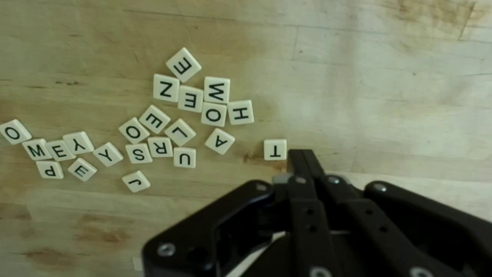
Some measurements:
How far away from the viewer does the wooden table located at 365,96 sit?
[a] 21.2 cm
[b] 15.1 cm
[a] 21.2 cm
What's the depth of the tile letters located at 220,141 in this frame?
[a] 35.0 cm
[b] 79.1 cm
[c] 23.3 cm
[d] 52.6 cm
[c] 23.3 cm
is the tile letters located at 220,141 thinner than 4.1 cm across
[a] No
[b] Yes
[b] Yes
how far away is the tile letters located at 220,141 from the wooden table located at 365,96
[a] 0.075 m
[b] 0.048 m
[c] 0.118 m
[c] 0.118 m
